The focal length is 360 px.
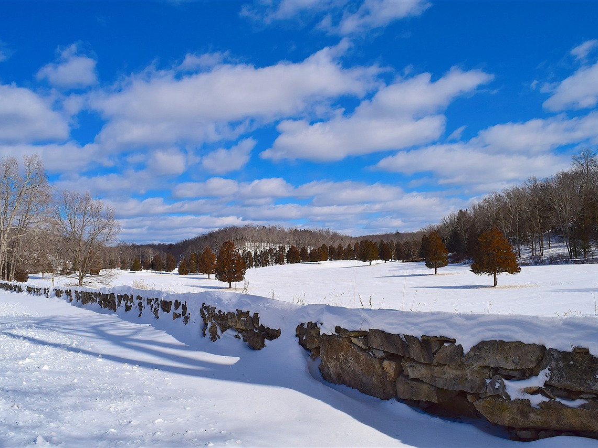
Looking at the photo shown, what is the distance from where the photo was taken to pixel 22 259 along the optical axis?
32368mm

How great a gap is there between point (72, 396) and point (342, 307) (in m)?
3.37

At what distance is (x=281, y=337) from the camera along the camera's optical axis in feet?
18.7

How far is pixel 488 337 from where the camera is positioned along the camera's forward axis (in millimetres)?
3364

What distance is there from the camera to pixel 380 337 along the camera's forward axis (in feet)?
13.7

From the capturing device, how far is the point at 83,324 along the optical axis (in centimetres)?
935

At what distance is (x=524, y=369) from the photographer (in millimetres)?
3165

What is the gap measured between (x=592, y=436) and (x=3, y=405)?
5.59 meters

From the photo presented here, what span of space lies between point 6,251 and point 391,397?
131 ft

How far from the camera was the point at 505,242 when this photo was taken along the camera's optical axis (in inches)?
880

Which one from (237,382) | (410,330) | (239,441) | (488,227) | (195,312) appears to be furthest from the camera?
(488,227)

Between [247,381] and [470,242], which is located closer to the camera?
[247,381]

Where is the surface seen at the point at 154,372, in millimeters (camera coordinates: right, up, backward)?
(-2106, -2176, -5245)

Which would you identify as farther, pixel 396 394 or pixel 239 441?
pixel 396 394

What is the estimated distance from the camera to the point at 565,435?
116 inches

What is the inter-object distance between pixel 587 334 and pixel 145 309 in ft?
31.5

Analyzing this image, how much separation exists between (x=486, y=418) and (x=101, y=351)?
620 cm

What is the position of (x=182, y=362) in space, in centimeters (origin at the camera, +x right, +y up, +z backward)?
(-189, -226, -583)

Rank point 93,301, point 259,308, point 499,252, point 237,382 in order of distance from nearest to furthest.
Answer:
1. point 237,382
2. point 259,308
3. point 93,301
4. point 499,252

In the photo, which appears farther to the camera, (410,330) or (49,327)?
(49,327)

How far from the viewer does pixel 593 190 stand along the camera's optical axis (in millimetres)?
47499

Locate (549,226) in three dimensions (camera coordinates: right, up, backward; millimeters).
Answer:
(32713, -389, -46389)

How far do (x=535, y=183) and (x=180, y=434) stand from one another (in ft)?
223
